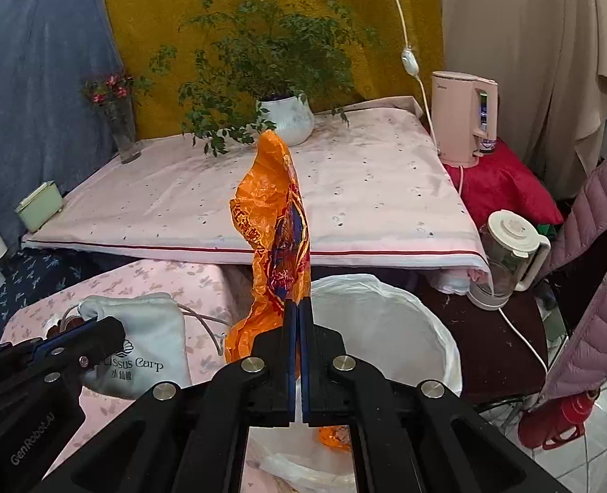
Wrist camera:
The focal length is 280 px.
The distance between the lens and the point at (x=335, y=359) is 3.2 inches.
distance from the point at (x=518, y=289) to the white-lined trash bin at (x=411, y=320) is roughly 18.9 inches
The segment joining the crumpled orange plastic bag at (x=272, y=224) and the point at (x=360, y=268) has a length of 9.9 inches.
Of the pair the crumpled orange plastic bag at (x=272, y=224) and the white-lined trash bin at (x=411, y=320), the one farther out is the white-lined trash bin.
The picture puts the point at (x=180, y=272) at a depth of 18.2 inches.
